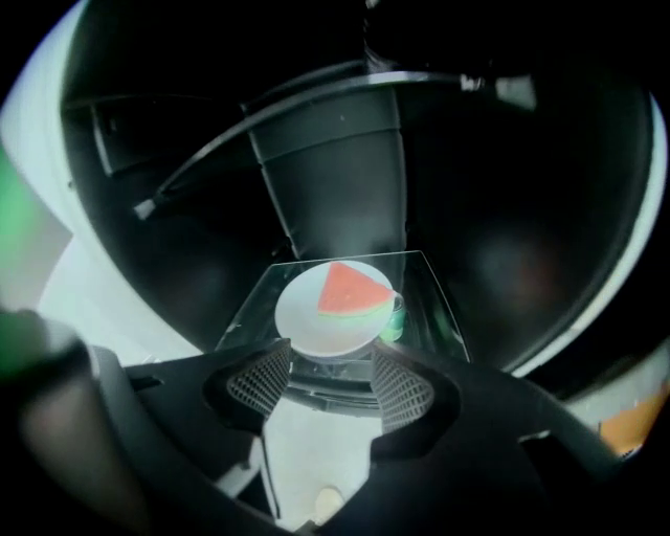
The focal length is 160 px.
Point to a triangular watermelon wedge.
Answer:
[351,288]

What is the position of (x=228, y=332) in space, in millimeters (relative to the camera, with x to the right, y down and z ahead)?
(-163, 101, 207)

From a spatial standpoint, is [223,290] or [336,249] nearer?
[223,290]

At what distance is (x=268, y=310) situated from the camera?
0.28 meters

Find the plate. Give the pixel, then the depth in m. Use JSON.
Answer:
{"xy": [310, 319], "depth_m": 0.178}

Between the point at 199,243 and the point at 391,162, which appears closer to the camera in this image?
the point at 199,243

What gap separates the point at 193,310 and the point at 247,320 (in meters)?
0.10

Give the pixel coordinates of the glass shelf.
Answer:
[439, 313]

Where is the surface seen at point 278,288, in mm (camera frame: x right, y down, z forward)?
(-113, 44, 310)

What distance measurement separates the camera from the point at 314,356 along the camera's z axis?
137 millimetres

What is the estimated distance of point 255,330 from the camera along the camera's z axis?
0.817 feet

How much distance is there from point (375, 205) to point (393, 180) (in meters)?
0.06

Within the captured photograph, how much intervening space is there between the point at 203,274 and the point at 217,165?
0.539 ft

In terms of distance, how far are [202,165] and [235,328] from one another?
24.8 centimetres

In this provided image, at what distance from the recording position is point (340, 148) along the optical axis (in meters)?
0.25

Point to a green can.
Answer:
[394, 319]

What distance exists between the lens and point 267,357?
7.4 cm

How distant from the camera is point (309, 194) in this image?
1.001 ft

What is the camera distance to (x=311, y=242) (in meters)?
0.37

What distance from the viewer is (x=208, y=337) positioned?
0.575ft

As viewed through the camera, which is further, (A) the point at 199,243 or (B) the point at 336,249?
(B) the point at 336,249
